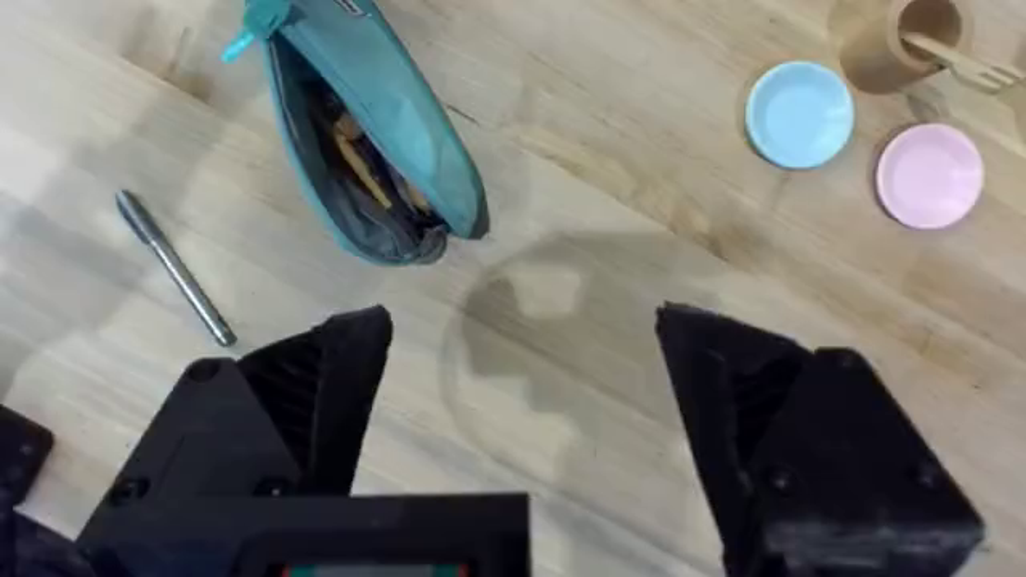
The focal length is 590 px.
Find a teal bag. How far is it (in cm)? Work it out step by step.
Pixel: (390, 209)
Edges: (291, 161), (425, 82)
Apparent span = √((425 - 291)² + (161 - 82)²) = 156 px
Actual span ≈ 10.2 cm
Distance from the camera = focal length · actual span / apparent span = 590 · 10.2 / 156 = 38.6 cm
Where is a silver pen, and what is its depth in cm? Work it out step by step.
Pixel: (130, 207)
Edges: (119, 192), (232, 344)
Apparent span = √((232 - 119)² + (344 - 192)²) = 189 px
Actual span ≈ 14.3 cm
Distance from the camera = focal length · actual span / apparent span = 590 · 14.3 / 189 = 44.6 cm
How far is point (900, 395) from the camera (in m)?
0.46
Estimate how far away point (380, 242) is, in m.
0.40
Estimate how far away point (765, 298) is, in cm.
45.7
